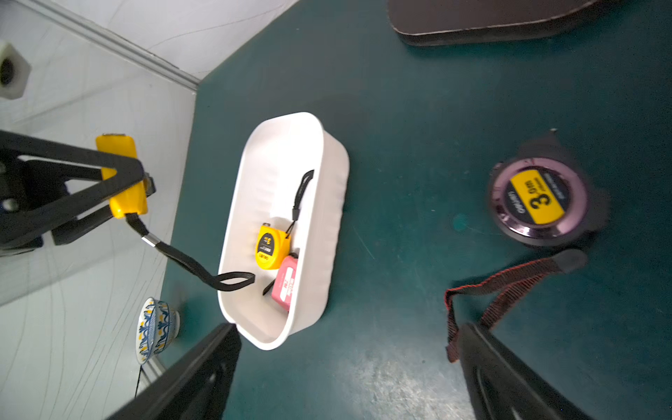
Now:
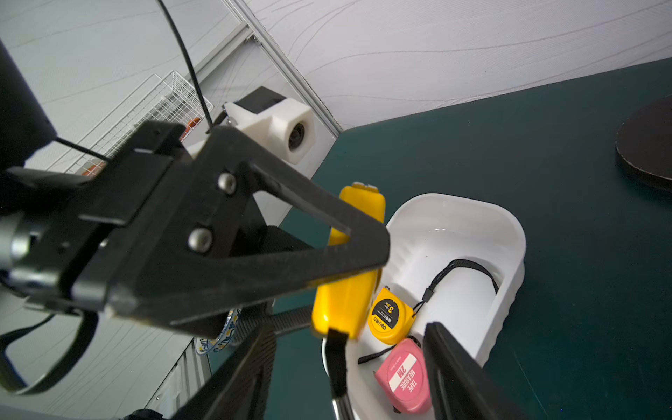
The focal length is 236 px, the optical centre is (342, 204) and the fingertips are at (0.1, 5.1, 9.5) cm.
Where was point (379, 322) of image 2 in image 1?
[263, 256]
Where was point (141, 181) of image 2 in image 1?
out of view
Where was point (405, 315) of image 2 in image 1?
[280, 239]
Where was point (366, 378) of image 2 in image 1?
[269, 302]
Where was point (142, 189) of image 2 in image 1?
out of view
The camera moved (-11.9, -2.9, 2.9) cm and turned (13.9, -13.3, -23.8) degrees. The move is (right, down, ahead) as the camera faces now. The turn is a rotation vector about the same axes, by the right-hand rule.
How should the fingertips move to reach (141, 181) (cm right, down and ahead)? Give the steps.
Match in image 1: out of view, so can't triangulate
Estimated depth ~ 9.3 cm
Right of the camera = (x - centre x) * depth / focal length = (141 - 342) * 9.3 / 236 = -7.9 cm
Down from the camera = (y - centre y) * depth / focal length = (181 - 204) * 9.3 / 236 = -0.9 cm
From the fingertips = (right, down, depth) - fingertips = (-7.9, -0.9, 9.3) - (0.1, 5.1, 9.5) = (-8.0, -6.0, -0.2) cm
Would the fingertips close on that exact spot? no
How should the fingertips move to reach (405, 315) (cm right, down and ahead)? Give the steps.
Match in image 1: (280, 239)
Lens distortion: small
Without the rotation = (280, 239) rotated by (-13.9, 13.3, 23.8) degrees = (312, 279)
Shift in x = 312 - 405 = -93 px
Pixels from centre = 312 - 342 = -30 px
Depth = (focal length * move right - pixels from centre * move ahead) / shift = (236 * (-11.9) - (-30) * 2.9) / (-93) = (-2808.4 - (-87)) / (-93) = -2721.4 / (-93) = 29.3 cm
Right of the camera ~ 7.9 cm
Down from the camera ~ 12.7 cm
From the fingertips = (right, down, depth) - fingertips = (7.9, 12.7, 29.3) - (0.1, 5.1, 9.5) = (7.8, 7.6, 19.8) cm
Would the fingertips close on that exact spot? no
